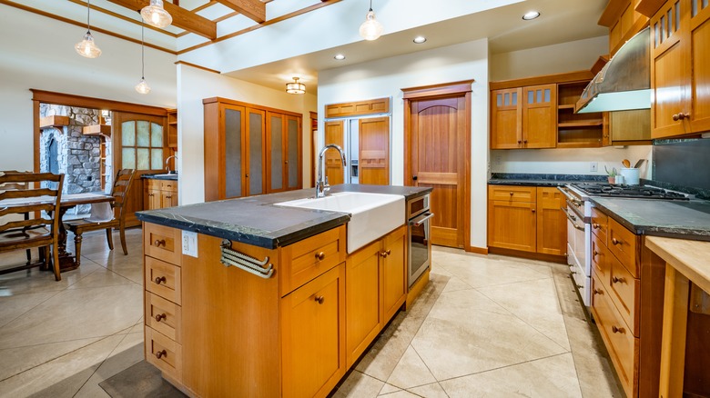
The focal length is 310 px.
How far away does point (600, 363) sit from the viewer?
183cm

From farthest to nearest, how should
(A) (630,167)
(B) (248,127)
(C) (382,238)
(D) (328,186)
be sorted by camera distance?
(B) (248,127) → (A) (630,167) → (D) (328,186) → (C) (382,238)

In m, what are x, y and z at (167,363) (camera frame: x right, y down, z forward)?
(-0.97, 0.85, 1.60)

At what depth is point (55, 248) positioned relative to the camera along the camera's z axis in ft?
10.1

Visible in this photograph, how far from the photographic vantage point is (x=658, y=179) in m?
2.73

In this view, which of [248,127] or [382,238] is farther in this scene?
[248,127]

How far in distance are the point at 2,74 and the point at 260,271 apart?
587 cm

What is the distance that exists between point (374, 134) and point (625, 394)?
3.84 m

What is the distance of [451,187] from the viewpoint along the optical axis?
4223 mm

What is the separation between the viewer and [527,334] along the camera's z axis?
2148mm

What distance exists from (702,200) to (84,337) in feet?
13.5

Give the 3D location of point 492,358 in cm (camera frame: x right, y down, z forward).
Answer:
(83, 97, 189)

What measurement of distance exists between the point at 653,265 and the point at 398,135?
11.4 feet

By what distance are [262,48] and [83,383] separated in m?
4.65

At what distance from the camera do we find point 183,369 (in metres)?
1.51

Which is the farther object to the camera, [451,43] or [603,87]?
[451,43]

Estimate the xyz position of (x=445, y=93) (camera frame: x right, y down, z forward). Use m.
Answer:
(1.19, -1.39, 4.09)

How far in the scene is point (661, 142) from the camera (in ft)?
8.75

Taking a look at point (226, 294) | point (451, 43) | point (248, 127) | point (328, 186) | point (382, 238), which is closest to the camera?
point (226, 294)

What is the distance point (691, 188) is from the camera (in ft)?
7.22

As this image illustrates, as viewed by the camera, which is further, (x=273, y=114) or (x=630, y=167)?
(x=273, y=114)

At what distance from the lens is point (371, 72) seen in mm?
4730

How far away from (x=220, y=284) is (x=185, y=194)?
4.34m
